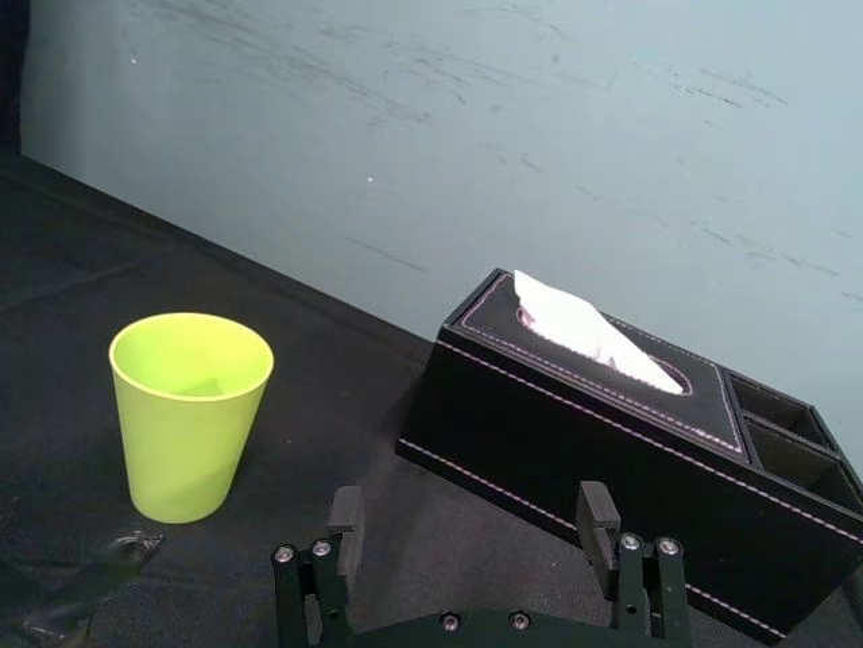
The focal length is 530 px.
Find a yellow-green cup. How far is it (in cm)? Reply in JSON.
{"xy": [190, 412], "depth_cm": 20.4}
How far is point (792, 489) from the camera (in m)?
0.253
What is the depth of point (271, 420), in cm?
32.2
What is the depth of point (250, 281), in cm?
45.7
